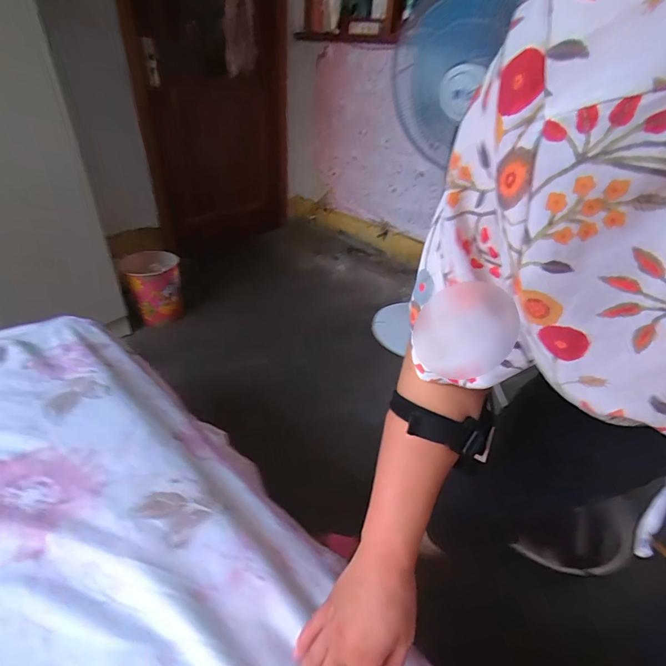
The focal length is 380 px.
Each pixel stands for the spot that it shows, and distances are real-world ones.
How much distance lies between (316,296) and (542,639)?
65.39 inches

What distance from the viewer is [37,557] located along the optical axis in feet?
1.422

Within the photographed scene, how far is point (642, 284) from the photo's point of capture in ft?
0.580

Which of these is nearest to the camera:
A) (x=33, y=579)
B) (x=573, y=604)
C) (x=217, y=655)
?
(x=217, y=655)

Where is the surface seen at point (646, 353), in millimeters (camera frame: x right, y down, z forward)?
(153, 10, 187)

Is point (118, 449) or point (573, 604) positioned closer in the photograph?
point (118, 449)

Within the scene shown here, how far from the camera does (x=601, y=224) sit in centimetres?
16.9

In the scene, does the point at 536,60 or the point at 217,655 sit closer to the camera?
the point at 536,60

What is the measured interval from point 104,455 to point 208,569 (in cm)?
23.0

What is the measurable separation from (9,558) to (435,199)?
2537 millimetres

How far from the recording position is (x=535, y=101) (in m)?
0.165

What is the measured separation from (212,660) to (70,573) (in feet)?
0.612

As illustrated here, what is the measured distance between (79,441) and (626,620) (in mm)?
910

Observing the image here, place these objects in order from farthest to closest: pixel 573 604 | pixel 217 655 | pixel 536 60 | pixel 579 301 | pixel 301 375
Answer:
pixel 301 375, pixel 573 604, pixel 217 655, pixel 579 301, pixel 536 60

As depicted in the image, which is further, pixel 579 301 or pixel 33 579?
pixel 33 579

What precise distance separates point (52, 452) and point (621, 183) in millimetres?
683

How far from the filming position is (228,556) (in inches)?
17.92

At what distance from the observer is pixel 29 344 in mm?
779

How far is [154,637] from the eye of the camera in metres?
0.383

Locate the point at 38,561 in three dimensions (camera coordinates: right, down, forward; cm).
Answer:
(-32.9, 25.6, 42.9)

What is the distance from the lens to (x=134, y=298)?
163.3cm

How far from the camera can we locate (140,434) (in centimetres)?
58.5

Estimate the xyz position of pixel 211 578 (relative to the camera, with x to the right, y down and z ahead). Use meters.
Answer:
(-0.137, 0.277, 0.433)
